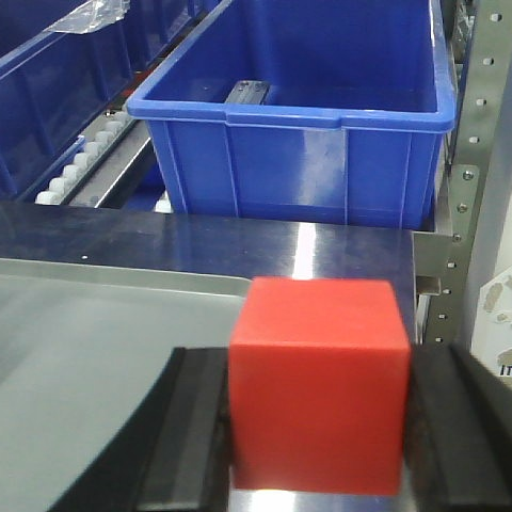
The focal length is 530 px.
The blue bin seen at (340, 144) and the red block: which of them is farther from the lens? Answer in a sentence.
Of the blue bin seen at (340, 144) and the red block, the one farther from the camera is the blue bin.
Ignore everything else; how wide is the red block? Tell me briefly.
The breadth of the red block is about 3.3 cm.
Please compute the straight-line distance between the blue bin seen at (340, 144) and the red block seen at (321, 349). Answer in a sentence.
A string stretched from the blue bin seen at (340, 144) to the red block seen at (321, 349) would measure 47.9 cm.
